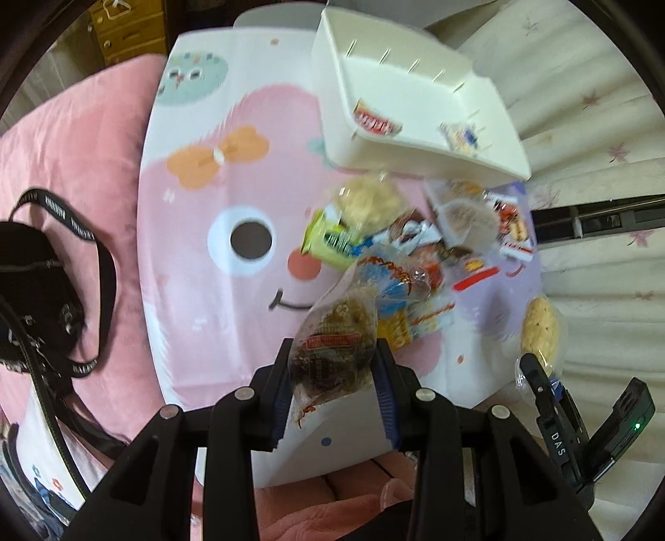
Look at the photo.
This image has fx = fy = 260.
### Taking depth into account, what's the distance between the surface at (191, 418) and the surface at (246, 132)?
27.9 cm.

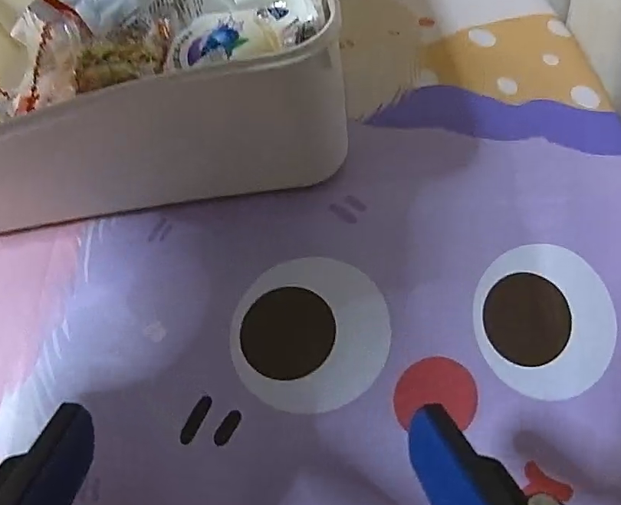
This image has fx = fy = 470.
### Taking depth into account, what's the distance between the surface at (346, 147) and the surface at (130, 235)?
11.8 cm.

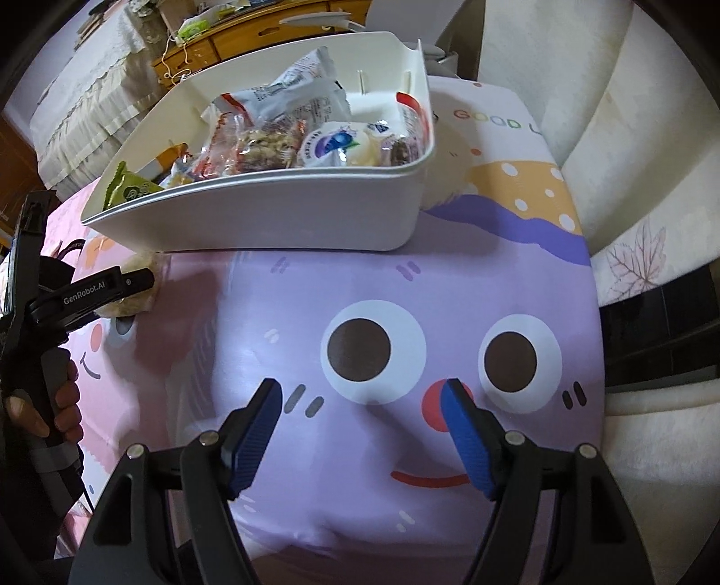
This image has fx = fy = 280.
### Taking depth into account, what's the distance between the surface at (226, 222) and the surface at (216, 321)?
7.7 cm.

